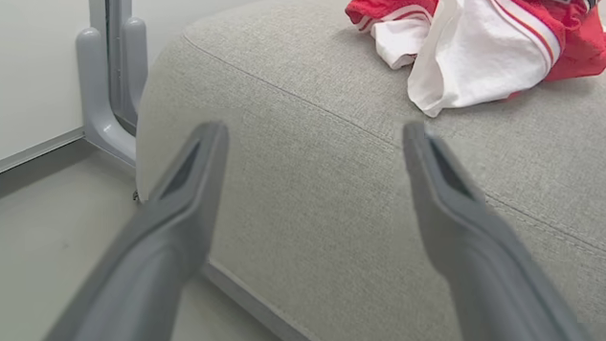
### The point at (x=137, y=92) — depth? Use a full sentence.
The camera sees the point at (x=137, y=92) at a depth of 800 millimetres.

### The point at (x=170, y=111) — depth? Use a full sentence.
The camera sees the point at (x=170, y=111) at a depth of 484 millimetres.

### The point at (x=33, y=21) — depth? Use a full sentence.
The camera sees the point at (x=33, y=21) at a depth of 605 millimetres.

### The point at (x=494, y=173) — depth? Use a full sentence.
The camera sees the point at (x=494, y=173) at a depth of 334 millimetres.

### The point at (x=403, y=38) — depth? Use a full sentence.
The camera sees the point at (x=403, y=38) at a depth of 407 millimetres.

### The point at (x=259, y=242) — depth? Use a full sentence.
The camera sees the point at (x=259, y=242) at a depth of 456 millimetres.

